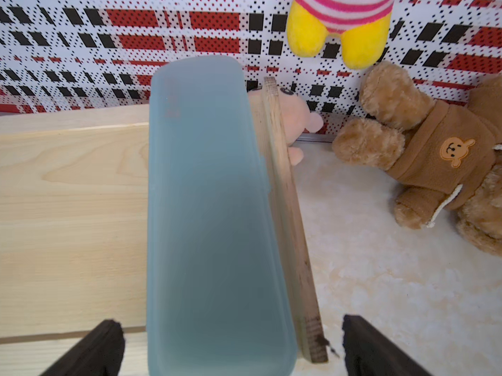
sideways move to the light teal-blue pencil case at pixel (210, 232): Left 12mm.
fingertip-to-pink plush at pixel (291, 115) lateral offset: Right 94mm.
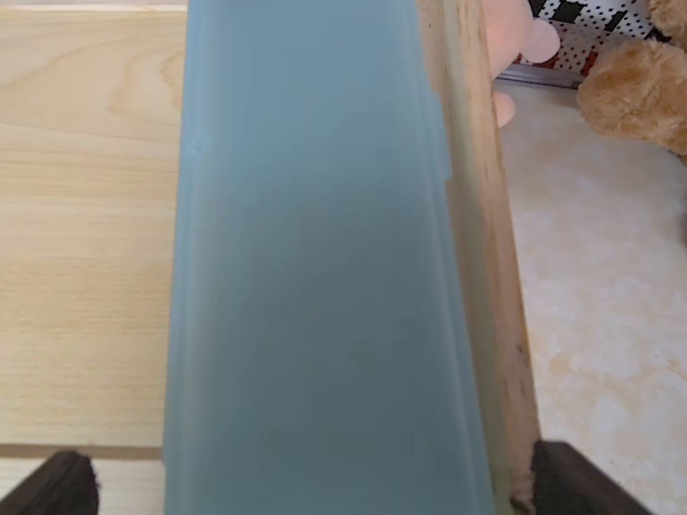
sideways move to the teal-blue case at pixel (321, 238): Right 4mm.
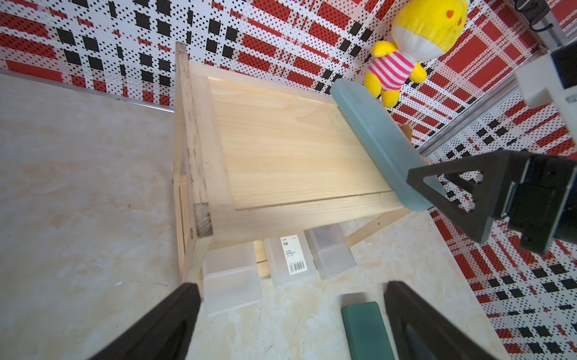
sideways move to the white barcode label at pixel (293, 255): Right 3mm.
